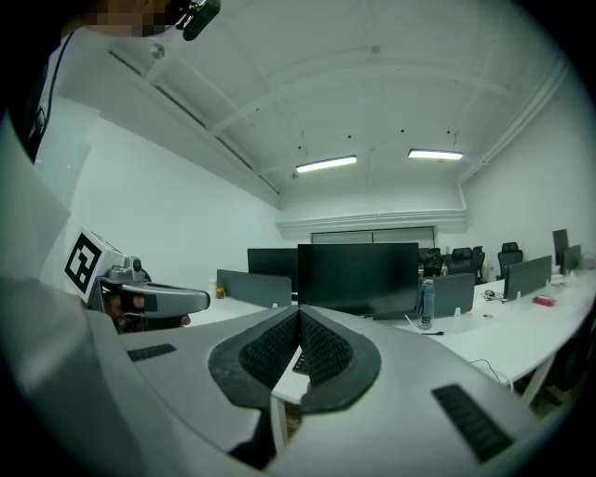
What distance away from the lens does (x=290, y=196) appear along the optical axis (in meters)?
4.313

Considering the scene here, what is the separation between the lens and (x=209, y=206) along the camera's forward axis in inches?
82.73

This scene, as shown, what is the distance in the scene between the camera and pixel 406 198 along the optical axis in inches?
118.06

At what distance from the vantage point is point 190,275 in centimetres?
165.3

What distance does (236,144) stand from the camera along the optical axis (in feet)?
8.790

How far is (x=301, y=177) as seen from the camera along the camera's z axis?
3905mm

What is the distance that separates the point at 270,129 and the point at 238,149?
3.084 ft

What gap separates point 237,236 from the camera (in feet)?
8.708

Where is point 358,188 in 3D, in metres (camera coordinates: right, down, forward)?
(1.551, -1.279, 3.511)

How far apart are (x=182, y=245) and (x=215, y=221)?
0.716 metres

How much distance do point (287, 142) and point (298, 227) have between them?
2.328 meters

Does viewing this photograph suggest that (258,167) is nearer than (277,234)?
Yes

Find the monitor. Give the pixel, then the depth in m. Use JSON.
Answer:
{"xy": [358, 277], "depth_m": 0.623}

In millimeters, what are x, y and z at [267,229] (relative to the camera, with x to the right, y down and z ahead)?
(-857, -177, 3653)

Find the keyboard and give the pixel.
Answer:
(298, 364)

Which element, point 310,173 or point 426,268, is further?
point 310,173

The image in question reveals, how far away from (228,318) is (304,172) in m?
3.744

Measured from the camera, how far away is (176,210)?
1549 millimetres

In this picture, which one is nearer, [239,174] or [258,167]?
[239,174]
